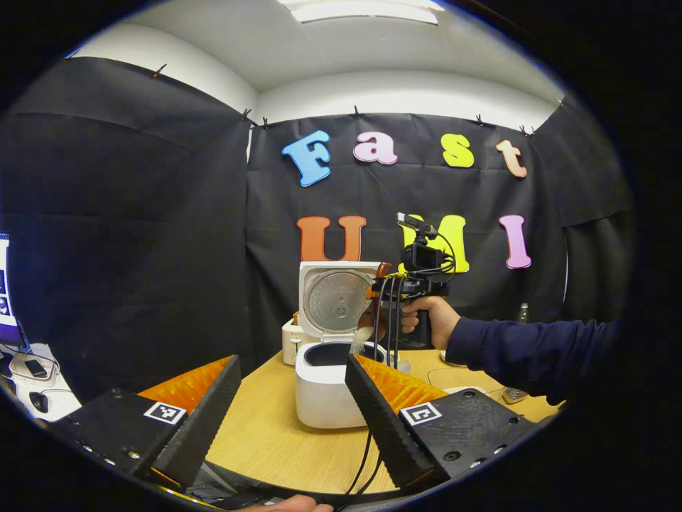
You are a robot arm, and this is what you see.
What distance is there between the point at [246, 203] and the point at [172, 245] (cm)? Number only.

47.9

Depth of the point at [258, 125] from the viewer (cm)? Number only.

111.0

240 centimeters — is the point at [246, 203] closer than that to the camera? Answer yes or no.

Yes

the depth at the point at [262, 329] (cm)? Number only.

102.7

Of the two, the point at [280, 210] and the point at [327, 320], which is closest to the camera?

point at [327, 320]

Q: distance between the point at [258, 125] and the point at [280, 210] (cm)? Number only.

68.6

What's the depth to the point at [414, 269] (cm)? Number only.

39.0

